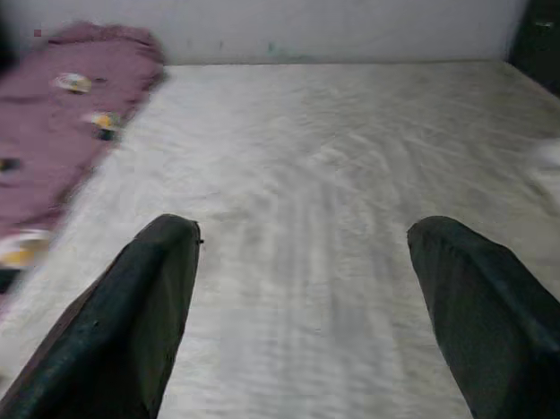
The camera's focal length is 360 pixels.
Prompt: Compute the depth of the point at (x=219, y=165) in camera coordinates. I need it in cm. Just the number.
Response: 80.0

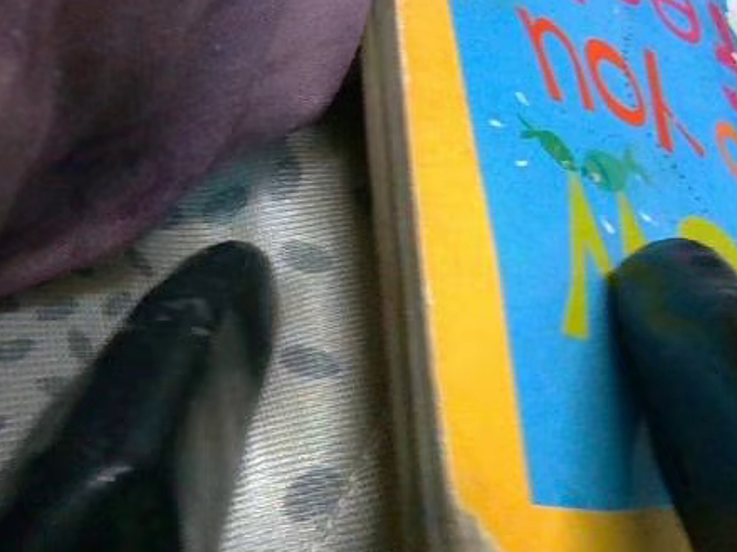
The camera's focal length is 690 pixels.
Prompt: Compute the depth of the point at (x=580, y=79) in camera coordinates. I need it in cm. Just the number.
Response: 12.9

